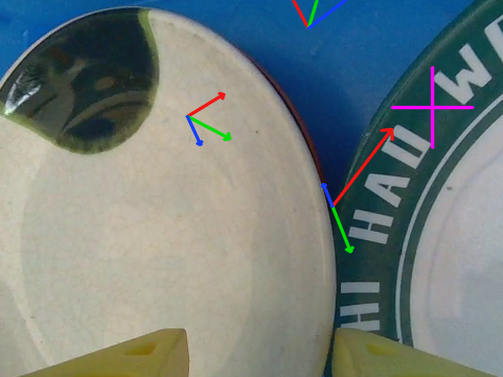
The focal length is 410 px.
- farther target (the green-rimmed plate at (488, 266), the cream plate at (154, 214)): The cream plate
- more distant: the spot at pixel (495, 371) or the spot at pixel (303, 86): The spot at pixel (303, 86)
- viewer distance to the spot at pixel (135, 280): 149 mm
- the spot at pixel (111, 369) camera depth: 71 mm
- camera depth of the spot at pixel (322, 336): 100 mm
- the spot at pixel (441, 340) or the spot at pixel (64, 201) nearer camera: The spot at pixel (441, 340)
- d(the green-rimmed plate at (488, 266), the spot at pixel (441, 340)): 23 mm
